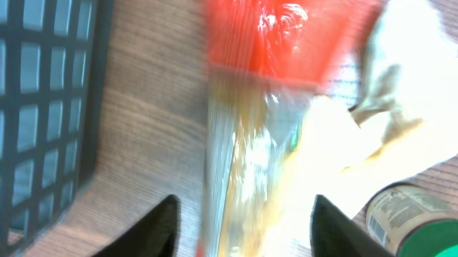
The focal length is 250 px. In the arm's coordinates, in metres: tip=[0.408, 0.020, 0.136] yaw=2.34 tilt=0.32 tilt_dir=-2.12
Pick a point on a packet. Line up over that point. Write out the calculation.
Packet: at (256, 137)
Where the gripper would land: (252, 138)
Error right in the picture ≈ 0.004 m
Error up in the picture ≈ 0.001 m
Picture right, in the arm's axes = (cos(yaw), sin(yaw)) = (cos(2.34), sin(2.34)) = (-0.696, 0.718)
Picture up, in the arm's axes = (-sin(yaw), cos(yaw)) = (-0.718, -0.696)
Move = error right × picture right + error up × picture up = 0.004 × (-0.696, 0.718) + 0.001 × (-0.718, -0.696) = (-0.004, 0.002) m
Goal = tip + move = (0.408, 0.020) + (-0.004, 0.002) = (0.404, 0.022) m
Length of the move = √((-0.004)² + 0.002²) = 0.004 m
Already lined up (within 0.02 m)? 0.004 < 0.02, so yes
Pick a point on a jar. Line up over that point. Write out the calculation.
Jar: at (415, 219)
Where the gripper would land: (252, 138)
Error right in the picture ≈ 0.124 m
Error up in the picture ≈ -0.049 m
Picture right, in the arm's axes = (cos(yaw), sin(yaw)) = (cos(2.34), sin(2.34)) = (-0.696, 0.718)
Picture up, in the arm's axes = (-sin(yaw), cos(yaw)) = (-0.718, -0.696)
Move = error right × picture right + error up × picture up = 0.124 × (-0.696, 0.718) + (-0.049) × (-0.718, -0.696) = (-0.051, 0.123) m
Goal = tip + move = (0.408, 0.020) + (-0.051, 0.123) = (0.357, 0.143) m
Length of the move = √((-0.051)² + 0.123²) = 0.133 m
Already lined up (within 0.02 m)? 0.133 ≥ 0.02, so no
